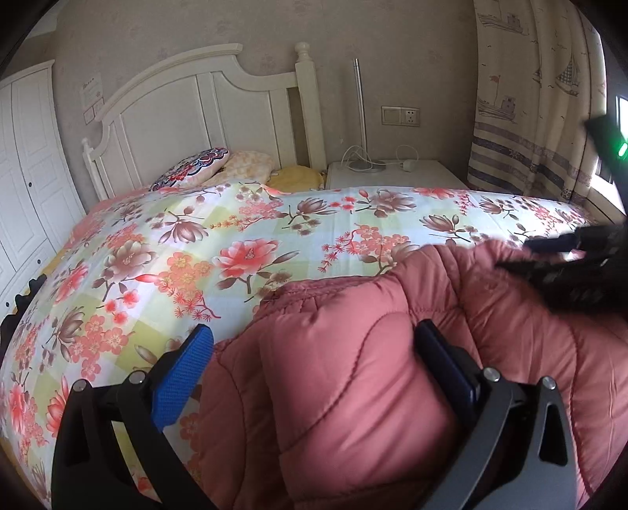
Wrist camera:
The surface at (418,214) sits 0.320m from the camera.
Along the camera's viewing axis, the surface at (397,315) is 0.097m out.
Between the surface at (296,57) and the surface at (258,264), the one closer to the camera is the surface at (258,264).
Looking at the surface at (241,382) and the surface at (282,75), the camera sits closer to the surface at (241,382).
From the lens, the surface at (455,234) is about 0.276m away.
